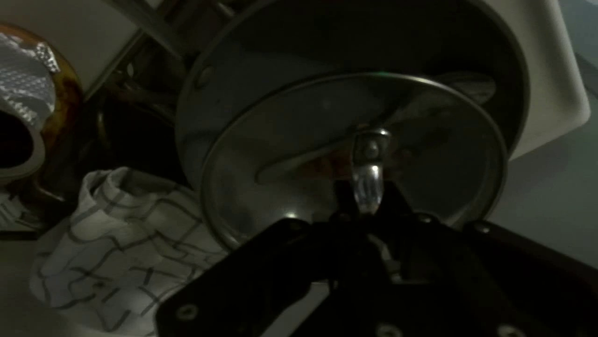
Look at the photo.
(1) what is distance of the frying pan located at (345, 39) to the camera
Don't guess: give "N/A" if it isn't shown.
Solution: approximately 173 millimeters
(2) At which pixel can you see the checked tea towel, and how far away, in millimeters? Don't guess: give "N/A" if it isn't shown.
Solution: (126, 252), 298 millimeters
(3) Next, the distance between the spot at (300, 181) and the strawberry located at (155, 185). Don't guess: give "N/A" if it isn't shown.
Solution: N/A
